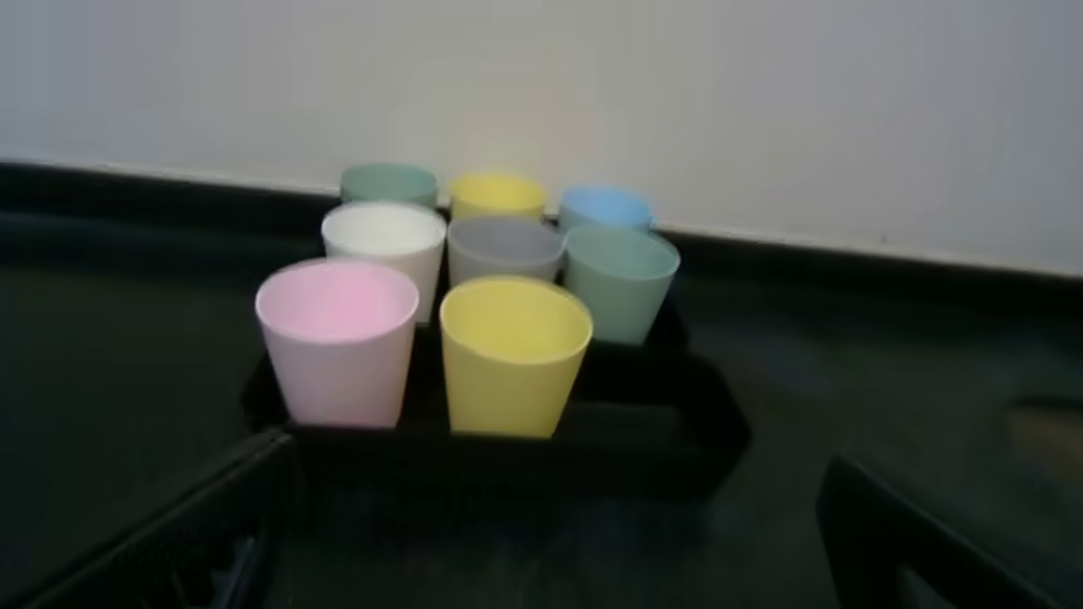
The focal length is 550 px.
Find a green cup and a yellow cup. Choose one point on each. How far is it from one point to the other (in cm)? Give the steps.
Green cup: at (618, 298), depth ≈ 35.3 cm
Yellow cup: at (516, 322), depth ≈ 30.3 cm
Offset in the image plane ≈ 6.5 cm
Depth offset = 35.3 − 30.3 = 5.0 cm
Distance = √(offset in the image plane² + depth offset²) = √(6.5² + 5.0²) = 8.2 cm
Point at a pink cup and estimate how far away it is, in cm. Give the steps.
Location: (335, 305)
Edges: (332, 425), (339, 259)
Span in pixels = √((339 − 332)² + (425 − 259)²) = 166 px
Physical span ≈ 8.7 cm
Distance = focal length × physical span ÷ span in pixels = 550 × 8.7 ÷ 166 = 28.8 cm
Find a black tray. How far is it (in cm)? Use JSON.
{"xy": [648, 449], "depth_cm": 27.9}
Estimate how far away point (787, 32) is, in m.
0.484
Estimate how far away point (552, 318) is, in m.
0.296
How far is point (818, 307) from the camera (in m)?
0.548
